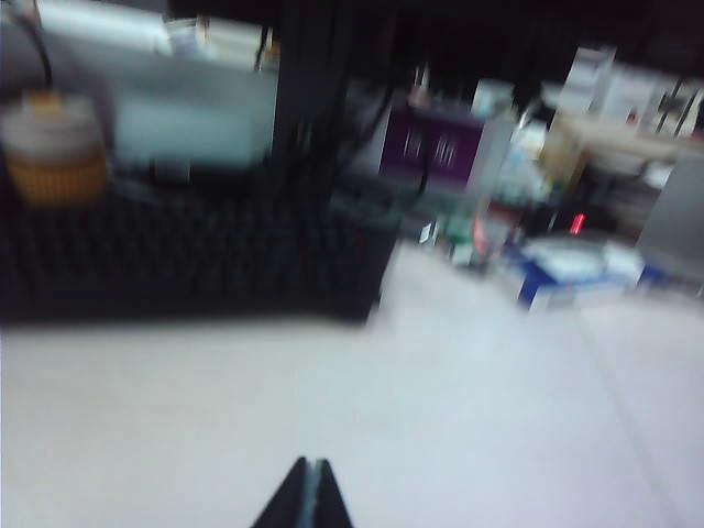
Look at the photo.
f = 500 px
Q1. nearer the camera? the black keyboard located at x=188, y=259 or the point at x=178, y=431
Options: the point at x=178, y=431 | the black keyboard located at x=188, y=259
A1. the point at x=178, y=431

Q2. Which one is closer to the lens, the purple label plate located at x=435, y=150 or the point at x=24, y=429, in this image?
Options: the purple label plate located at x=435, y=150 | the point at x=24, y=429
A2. the point at x=24, y=429

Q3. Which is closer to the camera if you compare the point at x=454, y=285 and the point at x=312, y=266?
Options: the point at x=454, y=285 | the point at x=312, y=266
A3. the point at x=312, y=266

